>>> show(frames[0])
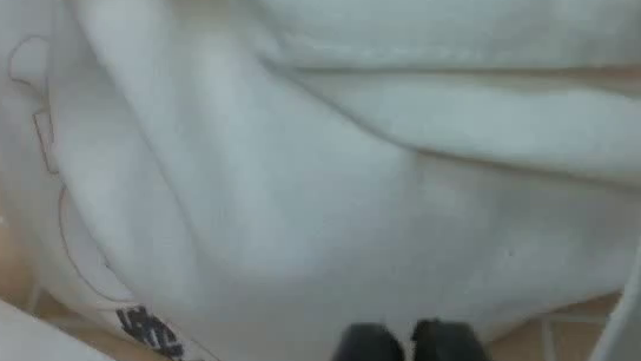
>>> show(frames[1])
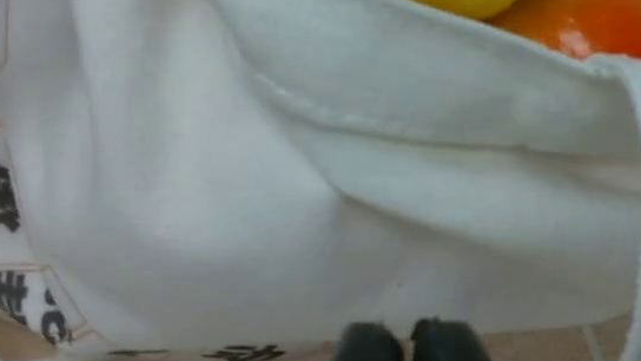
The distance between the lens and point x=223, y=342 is 225 mm.
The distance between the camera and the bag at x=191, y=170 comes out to 195 mm.
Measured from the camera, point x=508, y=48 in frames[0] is 174 mm away.
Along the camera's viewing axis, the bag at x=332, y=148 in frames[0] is 188 mm out.
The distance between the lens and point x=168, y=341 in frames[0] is 267 mm.
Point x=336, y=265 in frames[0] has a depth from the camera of 196 mm.
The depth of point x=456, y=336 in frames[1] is 110 mm.
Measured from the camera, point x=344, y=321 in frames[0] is 209 mm away.
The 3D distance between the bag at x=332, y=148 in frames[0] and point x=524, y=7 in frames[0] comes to 42 mm.
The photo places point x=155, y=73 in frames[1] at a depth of 193 mm.
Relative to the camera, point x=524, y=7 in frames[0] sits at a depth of 169 mm.
